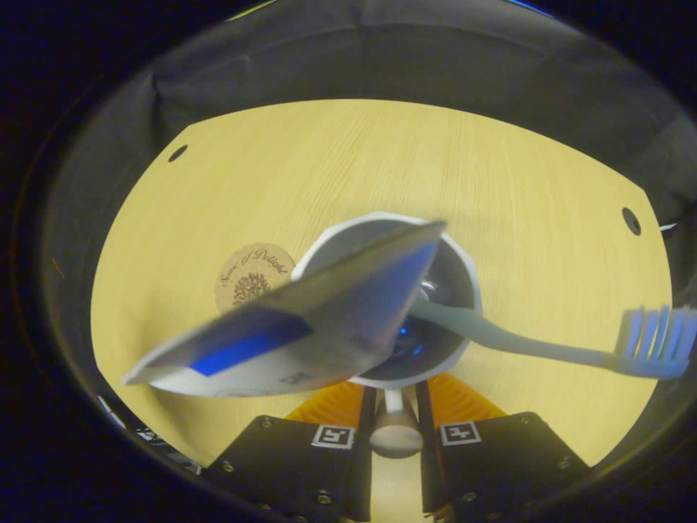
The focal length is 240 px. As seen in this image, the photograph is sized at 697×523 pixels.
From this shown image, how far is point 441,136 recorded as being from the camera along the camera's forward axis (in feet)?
0.750

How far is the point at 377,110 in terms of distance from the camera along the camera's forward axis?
26.3 centimetres

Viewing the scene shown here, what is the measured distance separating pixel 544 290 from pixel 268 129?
409 mm

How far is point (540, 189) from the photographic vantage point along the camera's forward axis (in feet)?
0.600

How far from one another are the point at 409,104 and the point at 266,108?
0.253 m

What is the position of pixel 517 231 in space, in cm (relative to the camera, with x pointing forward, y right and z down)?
(17.3, 15.3, -3.4)

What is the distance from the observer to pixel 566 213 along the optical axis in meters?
0.167

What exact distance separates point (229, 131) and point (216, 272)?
293 millimetres

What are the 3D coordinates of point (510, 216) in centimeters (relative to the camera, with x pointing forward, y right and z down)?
(17.9, 15.1, -5.1)

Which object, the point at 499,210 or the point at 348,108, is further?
the point at 348,108

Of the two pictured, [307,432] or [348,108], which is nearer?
[307,432]

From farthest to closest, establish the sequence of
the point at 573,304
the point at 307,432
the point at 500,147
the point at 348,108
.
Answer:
the point at 348,108 → the point at 500,147 → the point at 573,304 → the point at 307,432

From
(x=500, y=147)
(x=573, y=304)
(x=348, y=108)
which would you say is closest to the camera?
(x=573, y=304)

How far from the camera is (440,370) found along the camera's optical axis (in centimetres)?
7.9

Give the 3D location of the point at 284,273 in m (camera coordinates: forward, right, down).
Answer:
(0.188, -0.053, 0.011)

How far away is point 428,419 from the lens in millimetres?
70

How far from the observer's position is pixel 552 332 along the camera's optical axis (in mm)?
135

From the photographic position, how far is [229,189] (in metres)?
0.244

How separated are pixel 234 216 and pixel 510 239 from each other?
27.3 centimetres

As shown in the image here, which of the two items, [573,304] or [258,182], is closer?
[573,304]

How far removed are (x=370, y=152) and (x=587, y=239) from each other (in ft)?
0.875

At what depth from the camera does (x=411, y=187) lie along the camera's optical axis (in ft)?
0.674

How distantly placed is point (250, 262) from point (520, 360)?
0.250m
